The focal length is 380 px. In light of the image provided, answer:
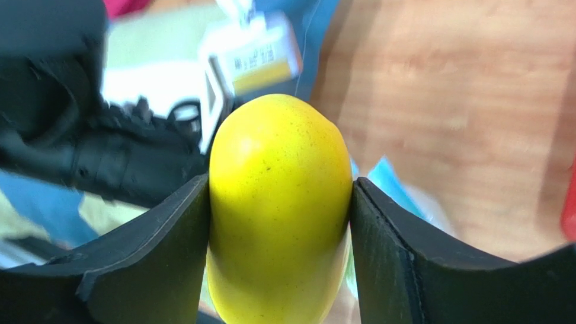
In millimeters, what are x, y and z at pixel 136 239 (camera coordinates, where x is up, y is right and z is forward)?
(-18, -35, 87)

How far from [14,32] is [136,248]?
0.358ft

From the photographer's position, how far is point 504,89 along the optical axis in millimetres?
418

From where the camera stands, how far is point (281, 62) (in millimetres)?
194

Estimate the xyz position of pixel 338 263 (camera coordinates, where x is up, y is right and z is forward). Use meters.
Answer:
(-0.036, 0.018, 0.139)

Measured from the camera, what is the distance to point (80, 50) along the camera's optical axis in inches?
5.75

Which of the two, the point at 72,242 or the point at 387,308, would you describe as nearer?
the point at 387,308

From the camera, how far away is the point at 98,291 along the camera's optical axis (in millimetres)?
59

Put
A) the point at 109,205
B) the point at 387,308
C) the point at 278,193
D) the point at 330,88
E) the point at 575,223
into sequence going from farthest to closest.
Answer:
the point at 330,88, the point at 109,205, the point at 575,223, the point at 278,193, the point at 387,308

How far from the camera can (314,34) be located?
44.0 centimetres

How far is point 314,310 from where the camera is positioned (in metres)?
0.138

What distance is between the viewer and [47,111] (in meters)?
0.165

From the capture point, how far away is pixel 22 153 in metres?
0.190

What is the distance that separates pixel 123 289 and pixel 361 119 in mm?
434

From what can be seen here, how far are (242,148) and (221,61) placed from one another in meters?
0.080

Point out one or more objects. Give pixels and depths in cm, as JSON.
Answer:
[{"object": "yellow oval fruit", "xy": [280, 215], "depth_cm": 12.0}]

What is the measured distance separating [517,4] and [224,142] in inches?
17.59

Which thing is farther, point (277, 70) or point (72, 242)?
point (72, 242)
